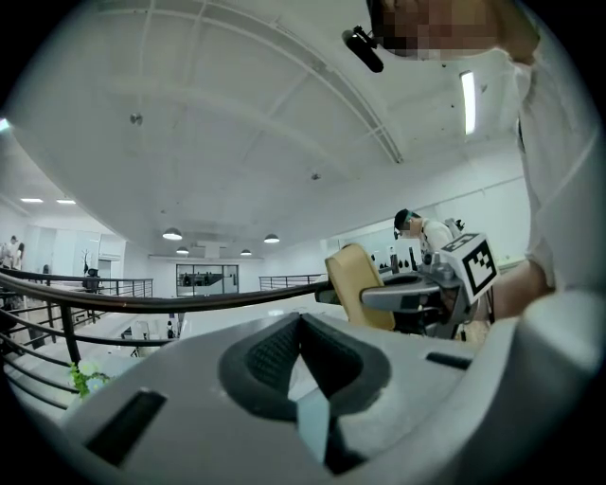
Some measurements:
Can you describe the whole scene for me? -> A gripper with dark, textured jaws is in the foreground of a large, bright indoor space with railings and hanging lamps. A person in white stands close by on the right, near a second device with a black-and-white square marker. Another person with dark headgear is further back.
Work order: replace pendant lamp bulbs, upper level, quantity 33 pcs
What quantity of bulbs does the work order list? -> 33 pcs
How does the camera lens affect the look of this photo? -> It is a wide fisheye view, with curved lines and dark rounded corners.
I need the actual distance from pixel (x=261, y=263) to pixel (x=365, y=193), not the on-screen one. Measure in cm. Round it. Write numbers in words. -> four hundred ninety-seven centimetres
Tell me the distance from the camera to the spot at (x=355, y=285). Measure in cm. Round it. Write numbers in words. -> nineteen centimetres
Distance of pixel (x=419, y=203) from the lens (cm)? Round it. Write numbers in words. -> two hundred seventy-two centimetres
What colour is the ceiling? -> The ceiling is white.
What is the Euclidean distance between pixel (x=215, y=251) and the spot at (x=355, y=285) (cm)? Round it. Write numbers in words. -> six hundred fifty centimetres
